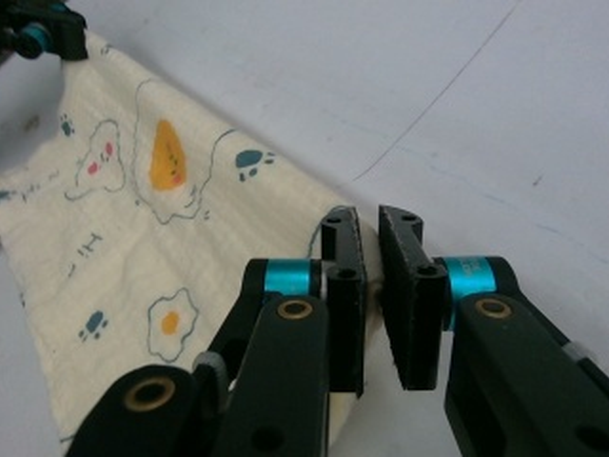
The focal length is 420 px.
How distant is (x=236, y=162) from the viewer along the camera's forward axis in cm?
17.8

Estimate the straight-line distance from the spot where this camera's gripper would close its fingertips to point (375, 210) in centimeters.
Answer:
4.8

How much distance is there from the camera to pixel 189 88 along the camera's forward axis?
0.852 feet

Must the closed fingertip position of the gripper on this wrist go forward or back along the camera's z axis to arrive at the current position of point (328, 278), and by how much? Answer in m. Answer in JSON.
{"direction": "back", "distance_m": 0.037}

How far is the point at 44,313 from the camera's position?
0.219 m

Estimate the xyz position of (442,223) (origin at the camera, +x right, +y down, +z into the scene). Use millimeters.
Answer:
(48, -2, 141)

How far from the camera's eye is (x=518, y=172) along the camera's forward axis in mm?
136

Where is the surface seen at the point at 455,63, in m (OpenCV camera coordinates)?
(0.064, -0.069, 0.171)

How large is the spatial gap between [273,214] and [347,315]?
0.283 ft

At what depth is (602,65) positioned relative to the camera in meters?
0.140

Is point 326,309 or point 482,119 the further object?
point 482,119

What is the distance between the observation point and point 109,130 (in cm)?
25.8

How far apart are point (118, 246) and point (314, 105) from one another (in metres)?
0.123

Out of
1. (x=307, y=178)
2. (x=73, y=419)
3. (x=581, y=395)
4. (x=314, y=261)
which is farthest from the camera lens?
(x=73, y=419)

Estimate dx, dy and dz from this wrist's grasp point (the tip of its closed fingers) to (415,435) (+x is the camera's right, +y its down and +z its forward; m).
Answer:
(0.017, 0.052, 0.004)

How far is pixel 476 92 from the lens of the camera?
15.9cm

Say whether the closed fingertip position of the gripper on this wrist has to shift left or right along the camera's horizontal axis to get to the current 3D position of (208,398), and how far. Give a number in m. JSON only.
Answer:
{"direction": "left", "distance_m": 0.029}

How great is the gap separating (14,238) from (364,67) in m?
0.231

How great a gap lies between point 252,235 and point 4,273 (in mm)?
187

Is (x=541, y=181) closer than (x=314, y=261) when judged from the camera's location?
No

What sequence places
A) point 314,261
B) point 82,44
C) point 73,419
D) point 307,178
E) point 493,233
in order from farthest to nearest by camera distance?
1. point 82,44
2. point 73,419
3. point 307,178
4. point 493,233
5. point 314,261

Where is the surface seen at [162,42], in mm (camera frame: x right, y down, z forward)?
(-103, -136, 307)

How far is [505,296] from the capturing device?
7.1 cm

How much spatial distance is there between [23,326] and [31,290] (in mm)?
20

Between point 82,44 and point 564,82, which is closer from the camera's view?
point 564,82

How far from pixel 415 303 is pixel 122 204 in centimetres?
20.3

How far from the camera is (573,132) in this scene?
5.27 inches
